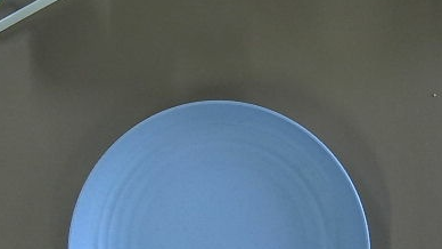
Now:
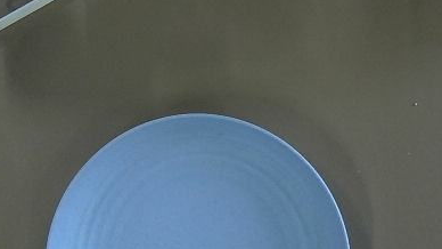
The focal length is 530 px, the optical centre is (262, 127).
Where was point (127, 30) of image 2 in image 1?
[150, 19]
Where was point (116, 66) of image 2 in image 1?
[139, 54]
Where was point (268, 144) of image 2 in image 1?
[288, 132]
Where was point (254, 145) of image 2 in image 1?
[275, 133]
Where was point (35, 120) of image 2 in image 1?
[59, 106]
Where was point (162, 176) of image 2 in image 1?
[183, 162]
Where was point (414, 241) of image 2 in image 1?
[431, 230]
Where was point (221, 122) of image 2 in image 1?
[243, 110]
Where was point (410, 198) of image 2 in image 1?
[428, 187]
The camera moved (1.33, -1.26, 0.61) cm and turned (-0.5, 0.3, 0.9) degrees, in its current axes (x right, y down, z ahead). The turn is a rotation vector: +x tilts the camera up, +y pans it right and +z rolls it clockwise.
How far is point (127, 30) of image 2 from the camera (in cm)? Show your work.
Match in image 1: (150, 19)
Lens distortion: small
Corrected for the turn = (150, 19) rotated by (0.5, -0.3, -0.9) degrees = (145, 16)
Disparity in x = 145 − 127 = 18 px
Pixels from centre = 145 − 262 = -117 px
Depth = (focal length × move right − pixels from centre × move ahead) / disparity = (530 × 1.33 − (-117) × 0.61) / 18 = (704.9 − (-71.37)) / 18 = 776.27 / 18 = 43.1 cm
